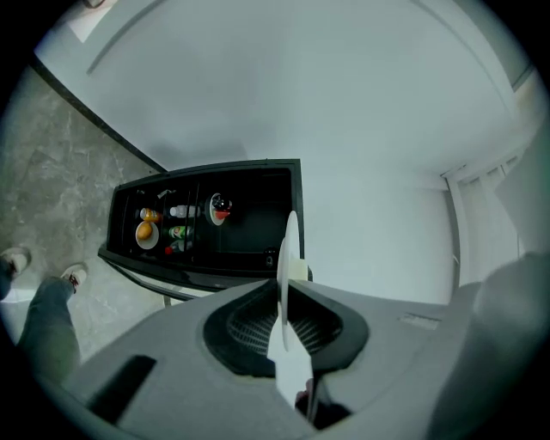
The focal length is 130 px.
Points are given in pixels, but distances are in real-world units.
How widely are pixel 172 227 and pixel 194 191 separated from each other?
0.217 m

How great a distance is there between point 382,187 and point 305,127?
722 millimetres

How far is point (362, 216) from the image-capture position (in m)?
0.775

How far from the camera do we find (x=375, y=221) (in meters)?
0.763

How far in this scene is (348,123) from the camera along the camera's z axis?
0.483m

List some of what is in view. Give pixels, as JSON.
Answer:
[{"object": "dish", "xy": [146, 232]}]

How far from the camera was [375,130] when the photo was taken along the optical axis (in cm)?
48.7

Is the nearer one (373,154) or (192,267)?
(192,267)

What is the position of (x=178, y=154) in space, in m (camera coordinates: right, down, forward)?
(-0.609, -0.396, 0.638)

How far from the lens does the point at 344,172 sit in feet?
2.717

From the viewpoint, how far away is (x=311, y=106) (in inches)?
16.80

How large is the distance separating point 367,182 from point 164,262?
46.94 inches

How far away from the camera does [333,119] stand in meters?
0.478

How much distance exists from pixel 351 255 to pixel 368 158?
64.1cm

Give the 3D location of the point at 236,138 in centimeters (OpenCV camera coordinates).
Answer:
(-20.8, -41.1, 59.2)

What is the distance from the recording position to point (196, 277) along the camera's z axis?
1.034ft

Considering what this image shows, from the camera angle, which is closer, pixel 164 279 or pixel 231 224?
pixel 164 279

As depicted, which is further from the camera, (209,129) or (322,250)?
(322,250)
